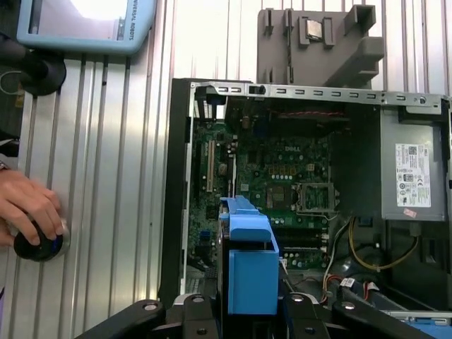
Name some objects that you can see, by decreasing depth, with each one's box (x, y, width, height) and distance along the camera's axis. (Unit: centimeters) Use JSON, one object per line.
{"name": "grey plastic shroud", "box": [257, 5, 127, 83], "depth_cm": 51.2}
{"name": "light blue teach pendant", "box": [17, 0, 140, 55], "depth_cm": 47.9}
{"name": "green motherboard", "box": [188, 121, 147, 148], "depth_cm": 47.7}

